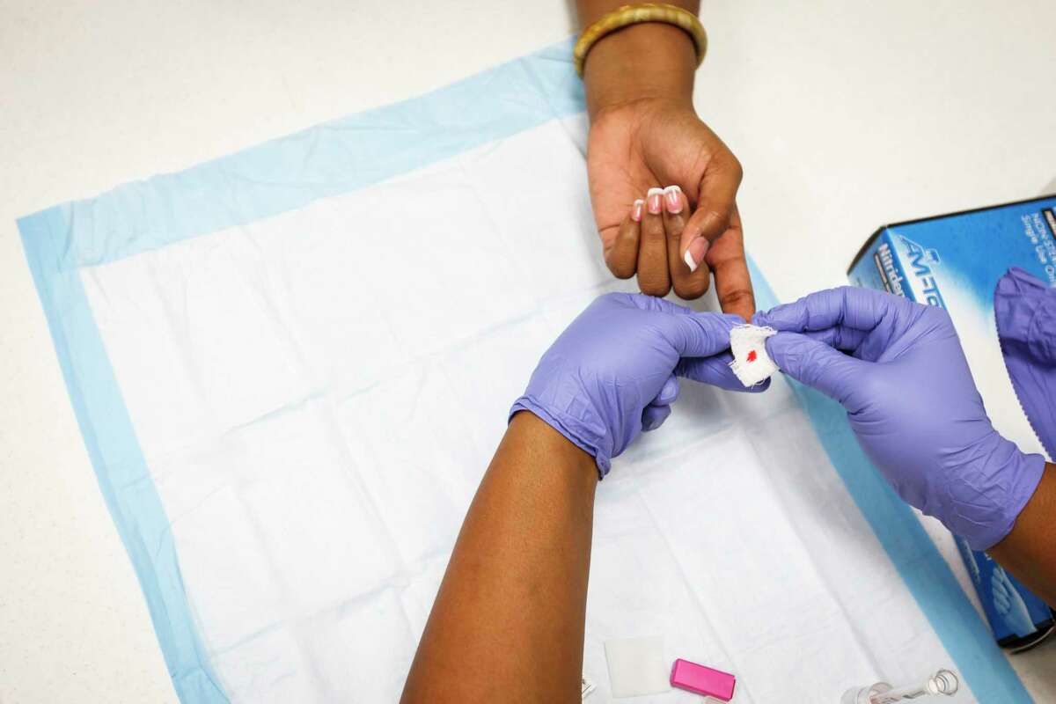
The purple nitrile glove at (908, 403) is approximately 81 mm in width.
